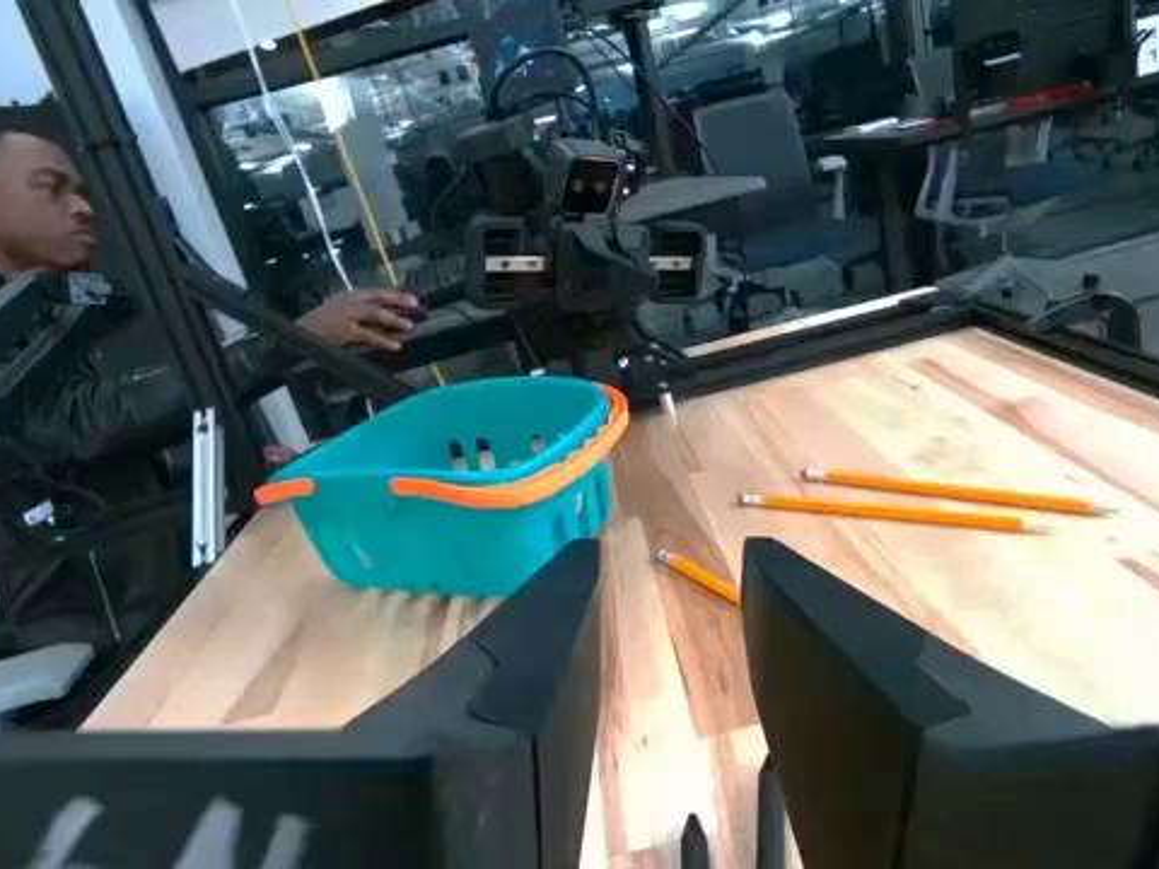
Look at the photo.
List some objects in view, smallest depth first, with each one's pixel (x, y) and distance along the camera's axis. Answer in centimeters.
1. teal plastic basket: [469, 488], 43.8 cm
2. gray office chair: [781, 225], 328.0 cm
3. gray office chair: [1005, 201], 338.8 cm

